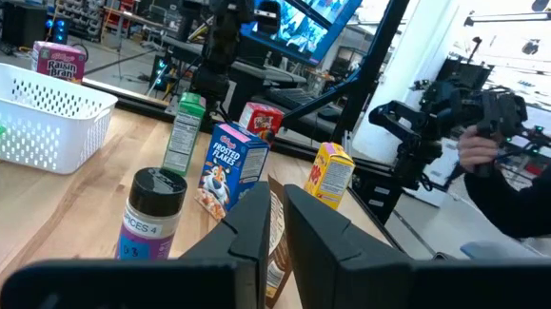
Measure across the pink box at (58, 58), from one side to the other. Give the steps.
Real size ≈ 5.2 cm
Edges: (54, 76), (62, 45)
Size in pixels = √((62 - 54)² + (76 - 45)²) = 32 px
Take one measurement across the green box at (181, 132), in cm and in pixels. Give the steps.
Real size ≈ 3.6 cm
Edges: (172, 129), (196, 137)
Size in pixels = √((196 - 172)² + (137 - 129)²) = 25 px
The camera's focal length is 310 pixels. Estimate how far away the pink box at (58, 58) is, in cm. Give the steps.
Distance from the camera = focal length · real size / size in pixels = 310 · 5.2 / 32 = 50.4 cm
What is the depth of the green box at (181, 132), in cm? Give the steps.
Distance from the camera = focal length · real size / size in pixels = 310 · 3.6 / 25 = 44.6 cm
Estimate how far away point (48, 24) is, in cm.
296.2
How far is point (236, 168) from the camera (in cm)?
38.2
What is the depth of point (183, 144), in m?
0.47
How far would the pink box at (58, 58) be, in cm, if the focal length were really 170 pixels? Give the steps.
Distance from the camera = focal length · real size / size in pixels = 170 · 5.2 / 32 = 27.6 cm
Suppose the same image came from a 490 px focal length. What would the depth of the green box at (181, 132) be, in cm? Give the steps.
Distance from the camera = focal length · real size / size in pixels = 490 · 3.6 / 25 = 70.6 cm
